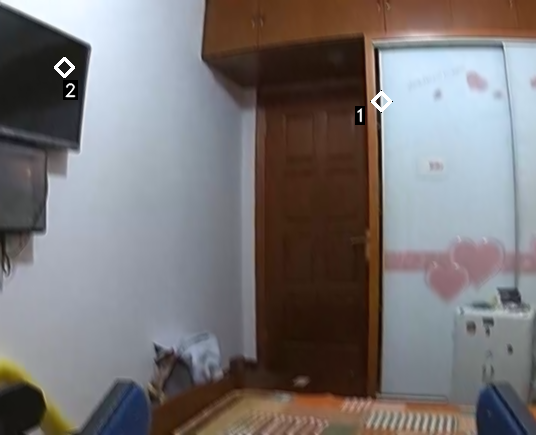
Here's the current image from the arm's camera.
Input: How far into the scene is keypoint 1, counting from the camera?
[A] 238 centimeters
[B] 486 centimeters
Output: A
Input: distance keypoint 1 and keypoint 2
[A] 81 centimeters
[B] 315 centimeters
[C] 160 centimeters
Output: C
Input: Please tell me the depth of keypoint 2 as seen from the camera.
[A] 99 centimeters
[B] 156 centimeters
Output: B
